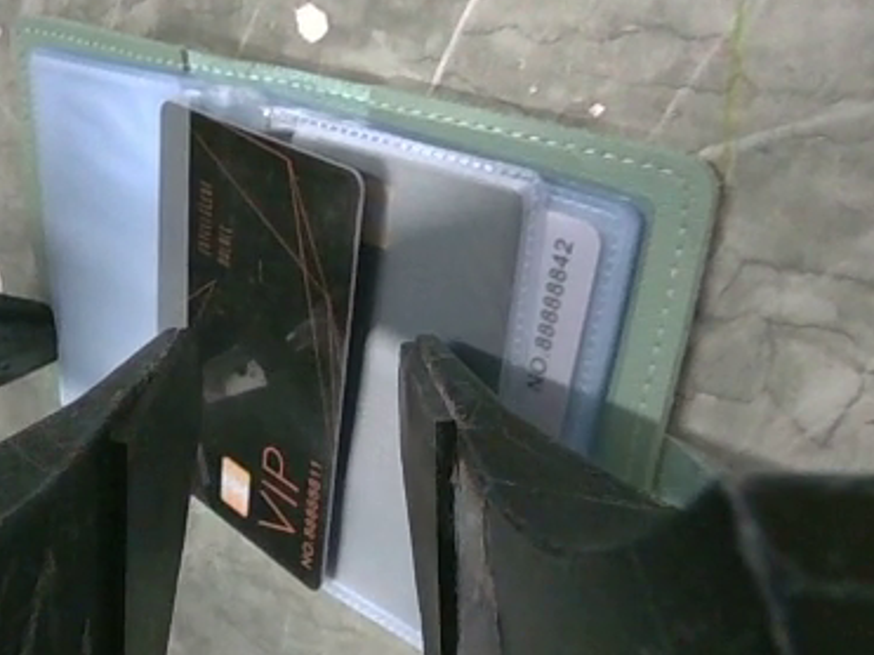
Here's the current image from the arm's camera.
fingertip-to-dark VIP card near x=274, y=210 lateral offset ... left 0.8 centimeters
required lateral move for the card holder near x=535, y=243 ... right
gripper advance to level with the card holder near x=535, y=243 ... 0.9 centimeters
